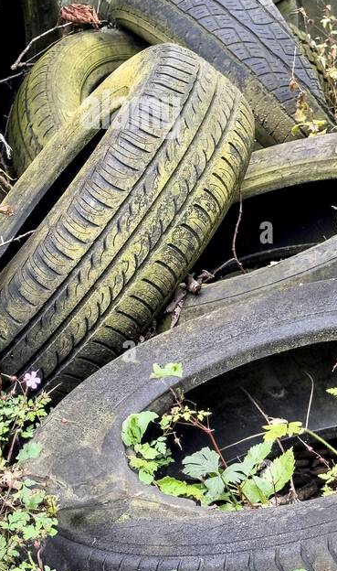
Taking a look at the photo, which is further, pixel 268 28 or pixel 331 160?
pixel 268 28

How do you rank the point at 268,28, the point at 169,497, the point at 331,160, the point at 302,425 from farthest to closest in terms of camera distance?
the point at 268,28 → the point at 331,160 → the point at 302,425 → the point at 169,497

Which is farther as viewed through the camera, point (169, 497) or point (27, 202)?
point (27, 202)

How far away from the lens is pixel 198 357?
2977 mm

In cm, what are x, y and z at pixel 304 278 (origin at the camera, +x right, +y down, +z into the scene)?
(46, -3, 335)

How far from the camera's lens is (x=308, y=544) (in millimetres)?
2115

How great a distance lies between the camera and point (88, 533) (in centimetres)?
237

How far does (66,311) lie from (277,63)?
1904 mm

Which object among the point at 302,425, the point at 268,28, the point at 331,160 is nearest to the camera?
the point at 302,425

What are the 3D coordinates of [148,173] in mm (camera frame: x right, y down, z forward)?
(-66, -371, 3221)

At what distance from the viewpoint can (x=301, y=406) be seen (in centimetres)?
306

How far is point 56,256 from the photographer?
124 inches

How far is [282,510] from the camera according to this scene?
2.25 meters

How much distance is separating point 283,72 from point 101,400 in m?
2.16

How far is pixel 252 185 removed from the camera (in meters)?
3.85

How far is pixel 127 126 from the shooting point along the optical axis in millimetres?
3295

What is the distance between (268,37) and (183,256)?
1683mm

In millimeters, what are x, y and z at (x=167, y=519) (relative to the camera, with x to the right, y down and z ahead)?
(-4, 538, 2368)

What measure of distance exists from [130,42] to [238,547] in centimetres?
350

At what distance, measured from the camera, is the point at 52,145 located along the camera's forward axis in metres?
3.66

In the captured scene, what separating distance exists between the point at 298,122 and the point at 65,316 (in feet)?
5.78

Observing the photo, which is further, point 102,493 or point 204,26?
point 204,26

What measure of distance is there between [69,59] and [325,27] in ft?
5.34
